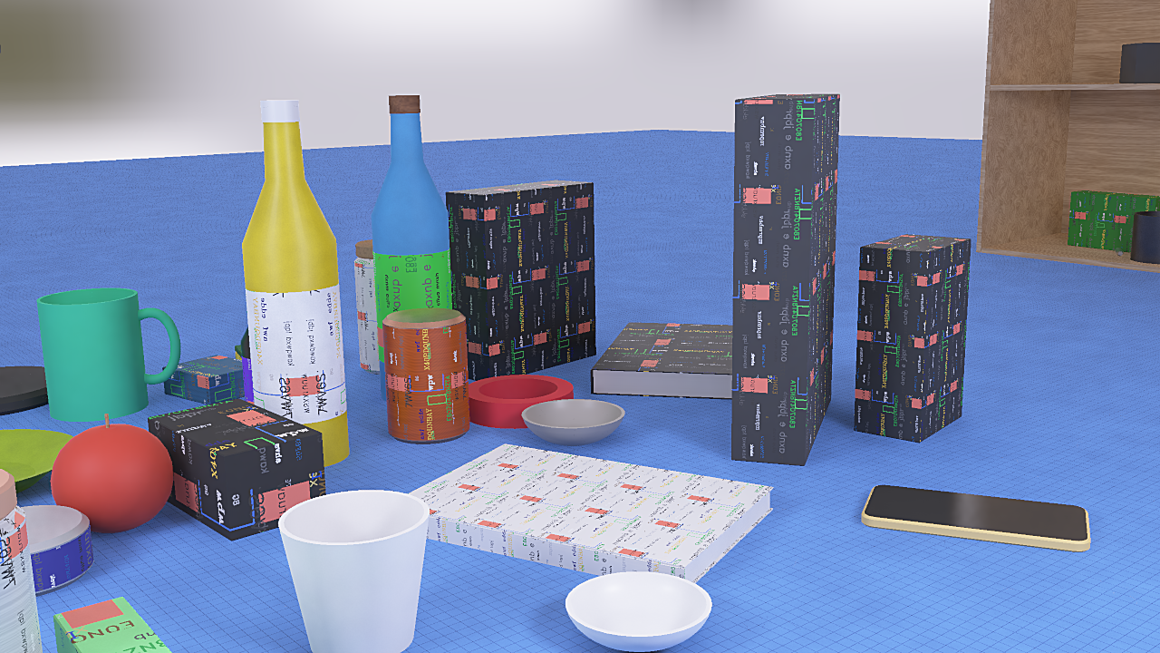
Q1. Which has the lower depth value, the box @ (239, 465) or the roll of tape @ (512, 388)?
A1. the box

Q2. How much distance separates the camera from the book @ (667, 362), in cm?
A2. about 119.2 cm

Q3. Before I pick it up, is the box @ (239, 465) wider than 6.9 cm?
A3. yes

